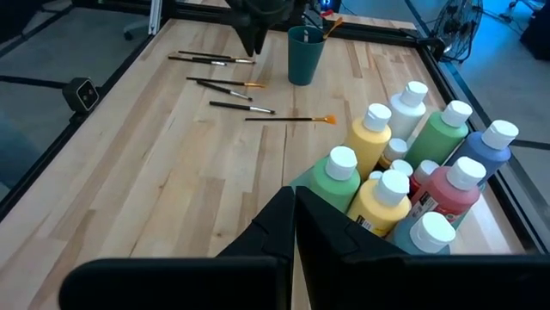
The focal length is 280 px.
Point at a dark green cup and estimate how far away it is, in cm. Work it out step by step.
Position in the image: (304, 52)
Edge pixels: (288, 55), (320, 55)
Apparent size = 320 - 288 = 32 px
Physical size ≈ 6.6 cm
Distance from the camera = focal length * physical size / apparent size = 280 * 6.6 / 32 = 57.8 cm
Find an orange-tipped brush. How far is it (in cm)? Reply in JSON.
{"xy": [329, 119], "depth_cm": 55.7}
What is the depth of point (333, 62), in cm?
71.0
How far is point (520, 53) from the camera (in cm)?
285.4
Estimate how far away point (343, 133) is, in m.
0.535
